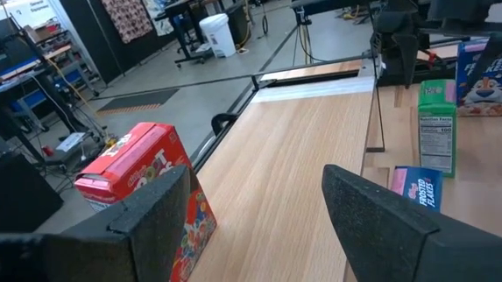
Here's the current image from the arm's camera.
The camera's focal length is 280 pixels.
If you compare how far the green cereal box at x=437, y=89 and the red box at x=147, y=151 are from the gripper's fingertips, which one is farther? the green cereal box
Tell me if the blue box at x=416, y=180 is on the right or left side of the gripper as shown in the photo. right
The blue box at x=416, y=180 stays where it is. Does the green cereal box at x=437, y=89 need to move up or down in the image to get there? down
